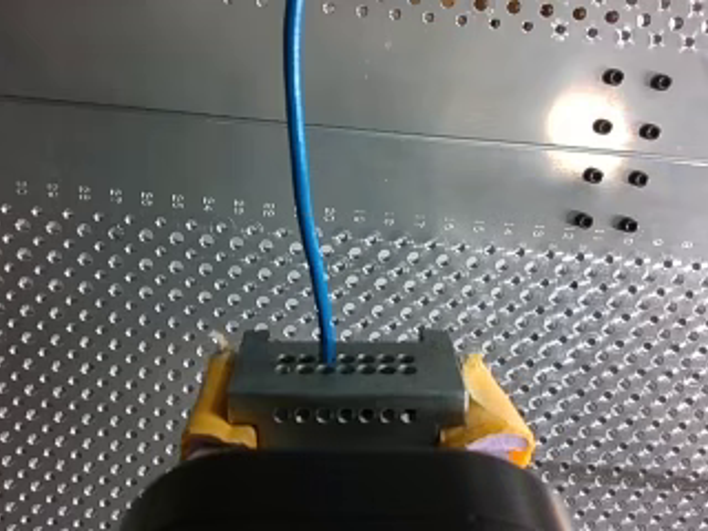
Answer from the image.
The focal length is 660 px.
point column 228, row 169 depth (from camera): 43.0 cm
depth at point column 231, row 313: 45.7 cm
depth of point column 9, row 178: 42.7 cm
point column 3, row 344 camera distance: 45.7 cm
